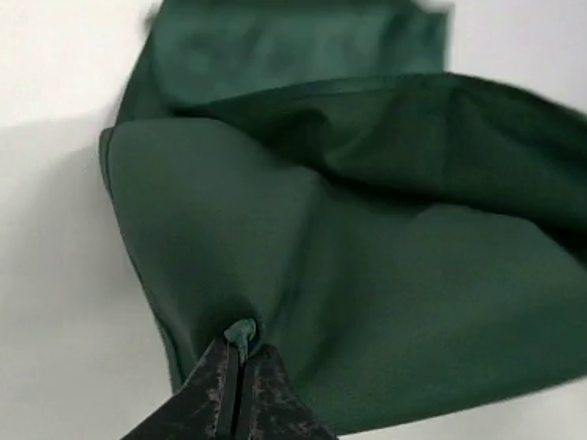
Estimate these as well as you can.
I want to know how far the spot at pixel (546, 412) is from the camera. [cm] No need to be exact. Answer: 51
Is the spot at pixel (395, 40) less than 80 centimetres away from where the picture was taken? Return a boolean. Answer: True
What's the extra depth of the spot at pixel (220, 85) beyond the spot at pixel (18, 158)? [cm] No need to be exact. Answer: 6
What's the z-distance of the spot at pixel (13, 360) from the camera? [cm] No need to be exact. Answer: 32
How far from the camera would you say the spot at pixel (84, 309) is? [cm] No need to be exact. Answer: 34
Depth reading at the spot at pixel (196, 84)? [cm] No need to be exact. Answer: 40
